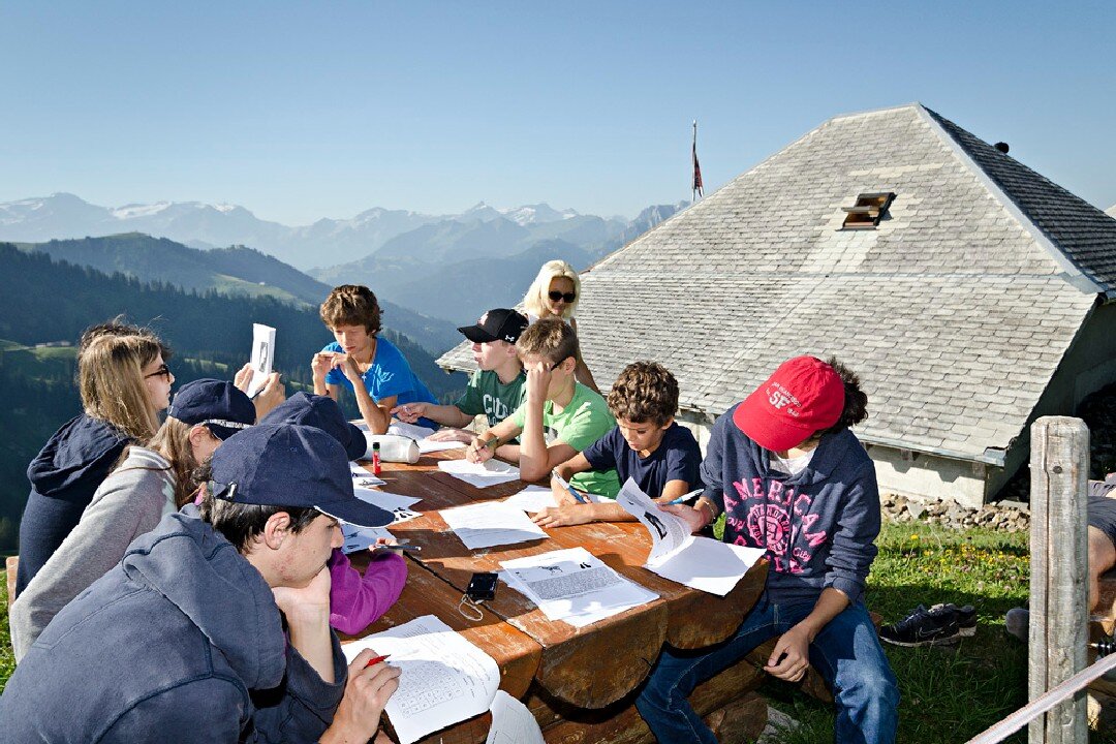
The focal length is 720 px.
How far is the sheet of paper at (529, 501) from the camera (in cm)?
394.1
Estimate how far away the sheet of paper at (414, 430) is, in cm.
550.0
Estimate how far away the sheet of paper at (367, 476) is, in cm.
428.1
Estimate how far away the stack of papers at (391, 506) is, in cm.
387.9
